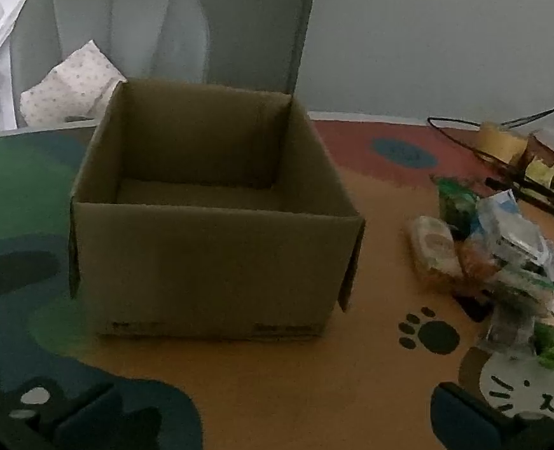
(1) Please estimate how far the box at <213, 230> lies from point <481, 158>. Spell it out.
Solution: fifty-eight centimetres
(2) Quick one: how much further out is point <450, 370> than point <105, 366>? Spell it out.
Solution: four centimetres
(3) What's the distance from my viewpoint to the box at <213, 230>? Spell it out.
Solution: twenty-four centimetres
(4) what's the real distance point <486, 282> to point <186, 307>
Spell it out.
Solution: twenty-two centimetres
(5) Which is farther out, point <186, 307> or point <481, 158>?
Solution: point <481, 158>
